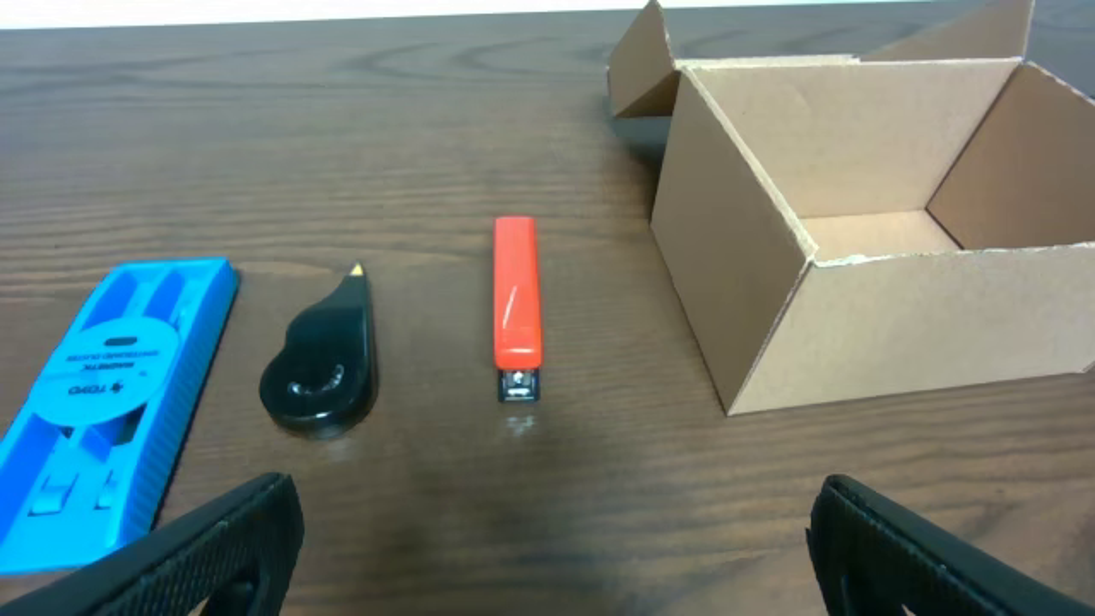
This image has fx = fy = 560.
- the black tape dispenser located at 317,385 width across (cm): 6
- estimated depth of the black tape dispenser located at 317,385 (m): 0.23
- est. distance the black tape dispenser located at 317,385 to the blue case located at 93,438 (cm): 8
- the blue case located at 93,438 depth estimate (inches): 8
